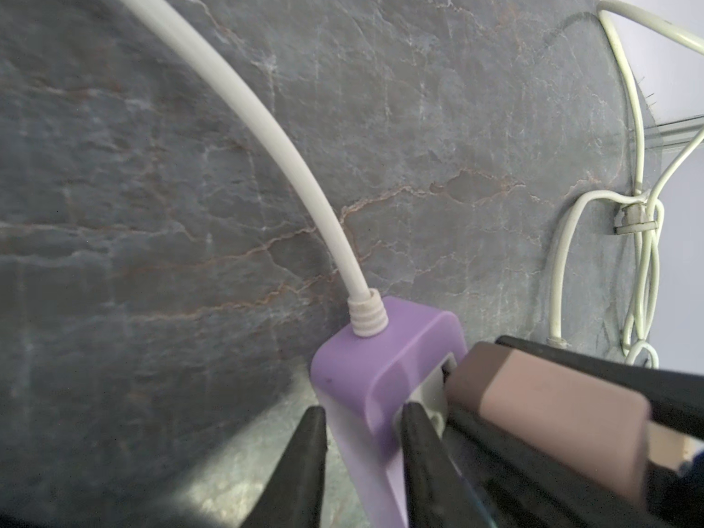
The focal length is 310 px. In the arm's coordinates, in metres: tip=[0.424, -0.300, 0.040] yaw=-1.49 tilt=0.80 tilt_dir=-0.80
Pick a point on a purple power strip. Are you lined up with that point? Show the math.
Purple power strip: pixel (369, 358)
Where the gripper would land, going straight down: (355, 426)
Error right in the image ≈ 0.006 m
Error up in the image ≈ 0.018 m
Image right, in the arm's axes = (cos(yaw), sin(yaw)) = (cos(-1.49), sin(-1.49)) = (0.081, -0.997)
Image up, in the arm's axes = (-sin(yaw), cos(yaw)) = (0.997, 0.081)
Move = error right × image right + error up × image up = 0.006 × (0.081, -0.997) + 0.018 × (0.997, 0.081) = (0.018, -0.005) m
Goal = tip + move = (0.424, -0.300) + (0.018, -0.005) = (0.442, -0.305) m
Length of the move = √(0.018² + (-0.005)²) = 0.019 m
Lined up (within 0.02 m)? 0.019 < 0.02, so yes
